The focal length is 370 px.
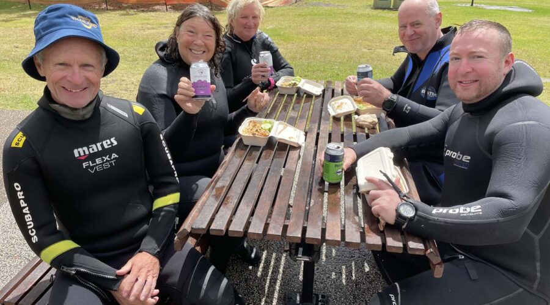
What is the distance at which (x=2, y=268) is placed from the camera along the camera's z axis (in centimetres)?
297

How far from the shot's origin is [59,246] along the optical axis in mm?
1860

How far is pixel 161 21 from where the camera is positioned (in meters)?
17.1

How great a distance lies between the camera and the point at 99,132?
198 centimetres

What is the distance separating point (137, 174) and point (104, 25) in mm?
15999

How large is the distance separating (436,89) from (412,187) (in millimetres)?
1112

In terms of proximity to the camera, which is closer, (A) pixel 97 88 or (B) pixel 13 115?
(A) pixel 97 88

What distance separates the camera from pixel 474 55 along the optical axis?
78.9 inches

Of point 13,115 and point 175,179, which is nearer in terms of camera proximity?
point 175,179

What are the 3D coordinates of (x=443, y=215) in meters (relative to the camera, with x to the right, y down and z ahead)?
(0.78, 0.29, 1.73)

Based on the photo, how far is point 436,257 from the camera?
1703 mm

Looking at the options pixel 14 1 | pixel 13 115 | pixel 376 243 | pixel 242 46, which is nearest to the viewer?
pixel 376 243

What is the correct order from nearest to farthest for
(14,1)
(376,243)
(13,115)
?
(376,243) < (13,115) < (14,1)

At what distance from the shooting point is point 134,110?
2154 mm

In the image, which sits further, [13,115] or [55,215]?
[13,115]

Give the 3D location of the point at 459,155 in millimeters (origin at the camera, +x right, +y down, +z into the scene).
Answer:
(1027, 19, 2066)

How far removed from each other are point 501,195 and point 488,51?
793 millimetres

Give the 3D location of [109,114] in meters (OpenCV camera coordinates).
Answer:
(-0.91, -0.21, 2.04)

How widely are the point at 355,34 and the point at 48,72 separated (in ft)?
43.9

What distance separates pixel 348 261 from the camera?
3.13 meters

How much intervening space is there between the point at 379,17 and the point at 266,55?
16.6m

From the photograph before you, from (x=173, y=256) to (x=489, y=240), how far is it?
1637mm

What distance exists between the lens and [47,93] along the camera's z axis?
188 centimetres
